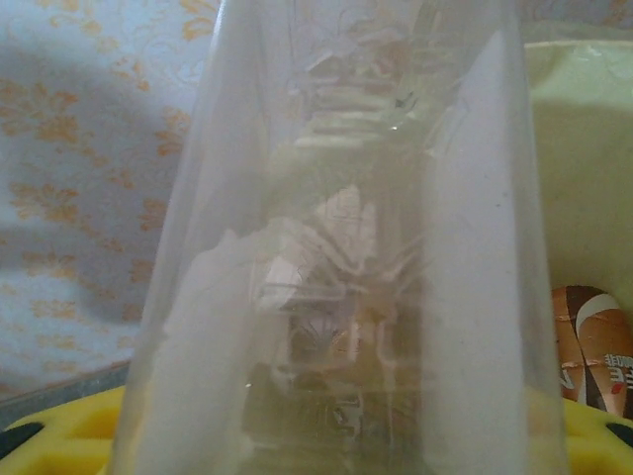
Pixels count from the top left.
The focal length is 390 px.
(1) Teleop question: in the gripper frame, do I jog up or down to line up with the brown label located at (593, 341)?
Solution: Down
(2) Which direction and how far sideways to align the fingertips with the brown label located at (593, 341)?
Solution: Right: 17.2 cm
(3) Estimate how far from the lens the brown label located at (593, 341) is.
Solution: About 24.2 cm
